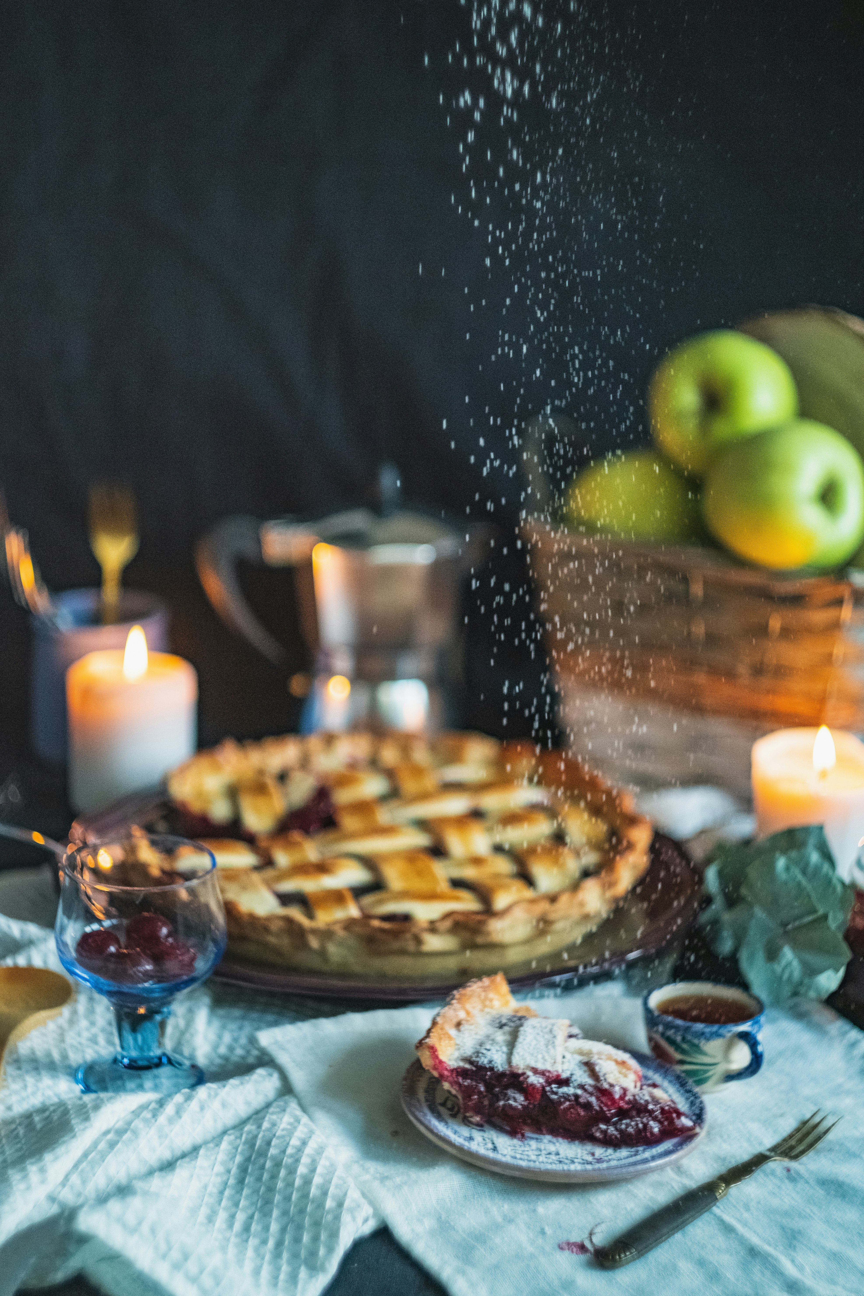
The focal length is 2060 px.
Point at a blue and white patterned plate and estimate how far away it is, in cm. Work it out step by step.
Location: (544, 1146)
Edge pixels: (412, 1123), (697, 1141)
Apparent span = √((697 - 412)² + (1141 - 1123)²) = 286 px
True span ≈ 12.8 cm
Distance from the camera = focal length · true span / apparent span = 2060 · 12.8 / 286 = 92.2 cm
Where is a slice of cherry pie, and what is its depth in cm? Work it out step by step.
Location: (542, 1073)
Edge pixels: (430, 1026), (689, 1135)
Apparent span = √((689 - 430)² + (1135 - 1026)²) = 281 px
True span ≈ 13.0 cm
Distance from the camera = focal length · true span / apparent span = 2060 · 13.0 / 281 = 95.3 cm
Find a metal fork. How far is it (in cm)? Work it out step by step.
Location: (709, 1194)
Edge pixels: (600, 1264), (838, 1119)
Apparent span = √((838 - 600)² + (1264 - 1119)²) = 279 px
True span ≈ 12.2 cm
Distance from the camera = focal length · true span / apparent span = 2060 · 12.2 / 279 = 90.1 cm
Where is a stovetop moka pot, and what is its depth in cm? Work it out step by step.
Location: (356, 609)
Edge pixels: (214, 526), (457, 669)
Apparent span = √((457 - 214)² + (669 - 526)²) = 282 px
True span ≈ 21.2 cm
Distance from the camera = focal length · true span / apparent span = 2060 · 21.2 / 282 = 154.9 cm
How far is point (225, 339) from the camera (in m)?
1.901
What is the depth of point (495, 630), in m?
1.920
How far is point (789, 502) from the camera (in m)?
1.349
